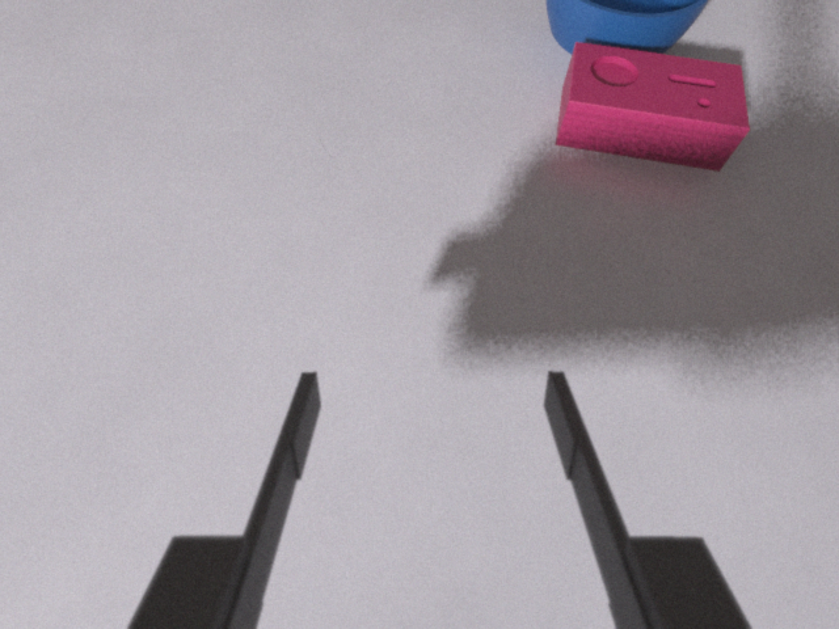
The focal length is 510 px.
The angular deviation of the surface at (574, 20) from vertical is 10 degrees.
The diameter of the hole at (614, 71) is 22 mm.
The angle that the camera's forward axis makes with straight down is 28 degrees.
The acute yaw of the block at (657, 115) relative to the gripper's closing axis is 12 degrees.
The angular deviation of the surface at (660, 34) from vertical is 10 degrees.
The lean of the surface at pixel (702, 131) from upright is 0 degrees.
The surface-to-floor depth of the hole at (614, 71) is 4 mm.
